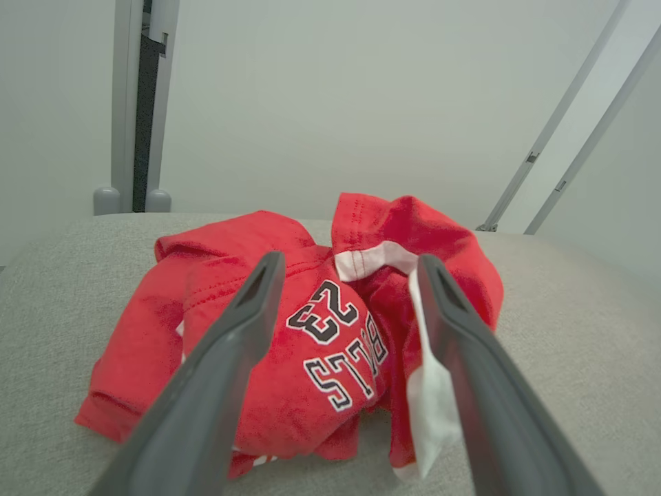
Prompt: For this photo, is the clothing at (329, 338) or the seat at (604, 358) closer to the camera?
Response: clothing

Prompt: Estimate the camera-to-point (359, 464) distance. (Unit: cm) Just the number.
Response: 20.0

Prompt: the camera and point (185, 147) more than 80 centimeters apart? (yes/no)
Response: No

